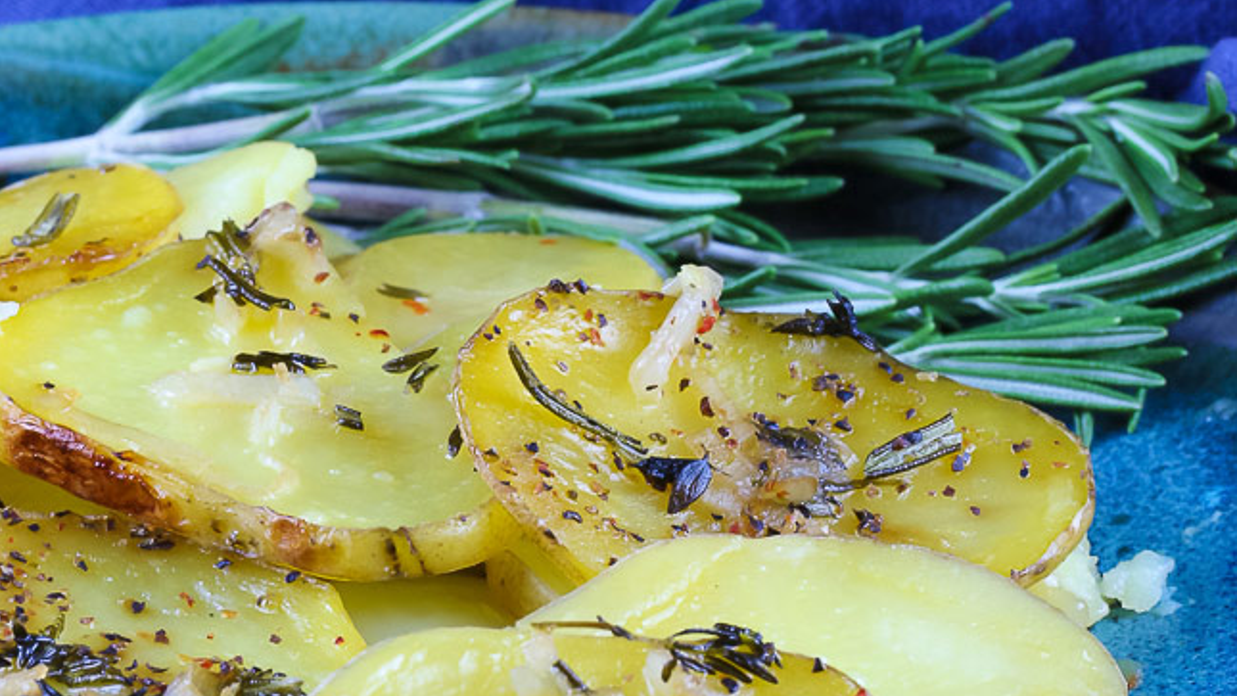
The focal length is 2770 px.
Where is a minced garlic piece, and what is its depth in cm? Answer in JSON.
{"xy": [676, 326], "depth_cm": 27.0}
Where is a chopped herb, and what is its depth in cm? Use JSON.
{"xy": [624, 445], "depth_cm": 25.9}
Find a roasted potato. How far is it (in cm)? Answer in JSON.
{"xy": [246, 405], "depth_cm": 26.1}
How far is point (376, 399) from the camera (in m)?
0.268
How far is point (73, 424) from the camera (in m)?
0.252
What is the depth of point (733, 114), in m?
0.352
